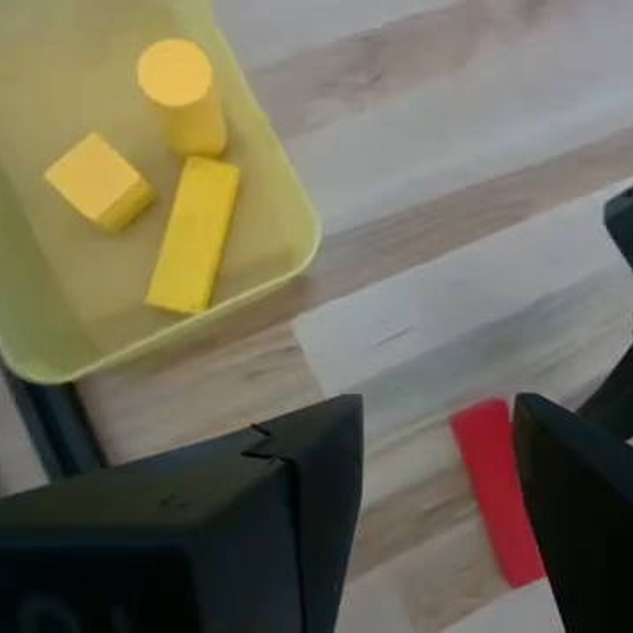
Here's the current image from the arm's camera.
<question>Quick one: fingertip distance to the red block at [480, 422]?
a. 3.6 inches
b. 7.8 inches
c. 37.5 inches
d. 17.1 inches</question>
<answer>b. 7.8 inches</answer>
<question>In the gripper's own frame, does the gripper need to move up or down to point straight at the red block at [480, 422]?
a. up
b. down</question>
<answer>b. down</answer>
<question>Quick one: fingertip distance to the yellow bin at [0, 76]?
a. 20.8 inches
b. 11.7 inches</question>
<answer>b. 11.7 inches</answer>
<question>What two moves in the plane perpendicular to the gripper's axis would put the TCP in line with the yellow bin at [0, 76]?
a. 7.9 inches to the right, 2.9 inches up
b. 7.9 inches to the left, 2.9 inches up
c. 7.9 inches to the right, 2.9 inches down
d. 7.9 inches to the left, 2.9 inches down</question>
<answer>b. 7.9 inches to the left, 2.9 inches up</answer>
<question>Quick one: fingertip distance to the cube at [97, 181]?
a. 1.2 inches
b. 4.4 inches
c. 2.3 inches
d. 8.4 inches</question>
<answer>d. 8.4 inches</answer>
